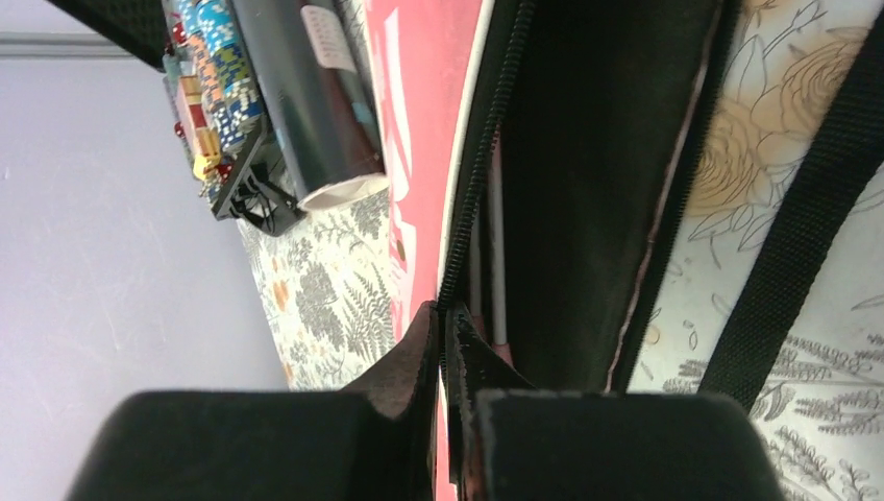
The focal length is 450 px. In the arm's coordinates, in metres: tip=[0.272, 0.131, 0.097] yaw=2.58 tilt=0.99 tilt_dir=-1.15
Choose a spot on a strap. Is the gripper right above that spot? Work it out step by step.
Strap: pixel (845, 156)
Spot straight below the gripper: (594, 252)
Error right in the picture ≈ 0.072 m
Error up in the picture ≈ 0.051 m
Picture right, in the arm's axes = (cos(yaw), sin(yaw)) = (cos(2.58), sin(2.58)) = (-0.846, 0.533)
Picture up, in the arm's axes = (-sin(yaw), cos(yaw)) = (-0.533, -0.846)
Move = error right · picture right + error up · picture up = 0.072 · (-0.846, 0.533) + 0.051 · (-0.533, -0.846) = (-0.088, -0.005) m
New position = tip + move = (0.272, 0.131) + (-0.088, -0.005) = (0.184, 0.126) m
Length of the move = √((-0.088)² + (-0.005)²) = 0.088 m
Lined up (within 0.02 m)? 0.088 ≥ 0.02, so no
